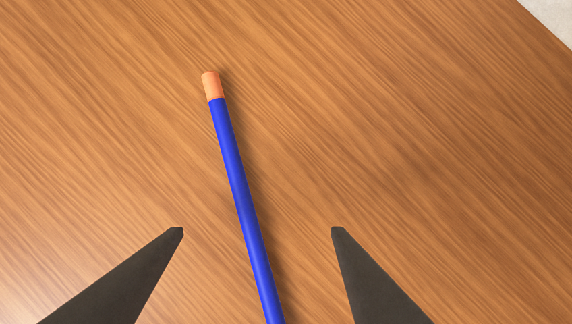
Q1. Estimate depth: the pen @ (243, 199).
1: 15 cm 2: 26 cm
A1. 1: 15 cm

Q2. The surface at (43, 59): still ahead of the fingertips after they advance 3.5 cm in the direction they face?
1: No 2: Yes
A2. 2: Yes

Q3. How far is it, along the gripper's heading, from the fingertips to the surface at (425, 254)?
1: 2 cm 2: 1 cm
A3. 1: 2 cm

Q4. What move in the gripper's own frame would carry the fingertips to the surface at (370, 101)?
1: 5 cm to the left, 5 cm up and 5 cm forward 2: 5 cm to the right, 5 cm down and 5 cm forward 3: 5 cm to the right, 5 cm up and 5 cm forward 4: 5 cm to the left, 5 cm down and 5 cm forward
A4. 3: 5 cm to the right, 5 cm up and 5 cm forward

